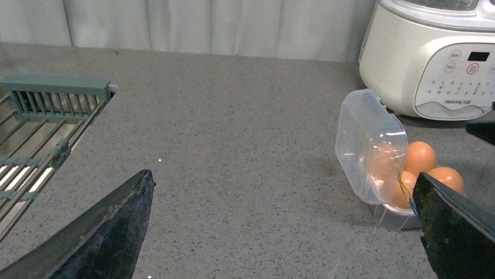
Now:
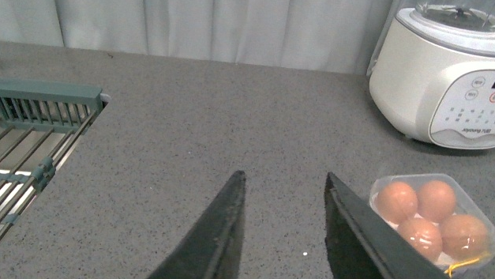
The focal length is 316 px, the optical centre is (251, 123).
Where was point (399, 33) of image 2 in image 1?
[383, 17]
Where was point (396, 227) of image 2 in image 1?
[382, 182]
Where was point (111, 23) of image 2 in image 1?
[116, 22]
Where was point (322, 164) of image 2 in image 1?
[316, 137]
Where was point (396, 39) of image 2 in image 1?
[381, 22]
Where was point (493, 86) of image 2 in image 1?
[469, 58]
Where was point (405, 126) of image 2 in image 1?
[393, 102]
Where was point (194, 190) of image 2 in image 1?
[199, 161]
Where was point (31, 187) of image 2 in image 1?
[50, 167]
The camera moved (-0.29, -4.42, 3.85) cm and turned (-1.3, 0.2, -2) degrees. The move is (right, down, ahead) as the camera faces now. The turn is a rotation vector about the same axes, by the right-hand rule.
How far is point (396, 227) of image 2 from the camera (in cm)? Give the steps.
Same point in image 1: (382, 182)
Lens distortion: small
Corrected for the turn = (382, 182) rotated by (1.3, -0.2, 2) degrees = (378, 179)
Disparity in y = 179 - 227 = -48 px
Pixels from centre = 179 - 123 = 56 px
Depth = (focal length * move down - pixels from centre * move ahead) / disparity = (316 * (-4.42) - 56 * 3.85) / (-48) = (-1396.72 - 215.6) / (-48) = -1612.32 / (-48) = 33.6 cm
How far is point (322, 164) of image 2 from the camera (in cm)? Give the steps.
Same point in image 1: (316, 137)
Lens distortion: small
Corrected for the turn = (316, 137) rotated by (1.3, -0.2, 2) degrees = (314, 132)
Disparity in y = 132 - 164 = -32 px
Pixels from centre = 132 - 123 = 9 px
Depth = (focal length * move down - pixels from centre * move ahead) / disparity = (316 * (-4.42) - 9 * 3.85) / (-32) = (-1396.72 - 34.65) / (-32) = -1431.37 / (-32) = 44.7 cm
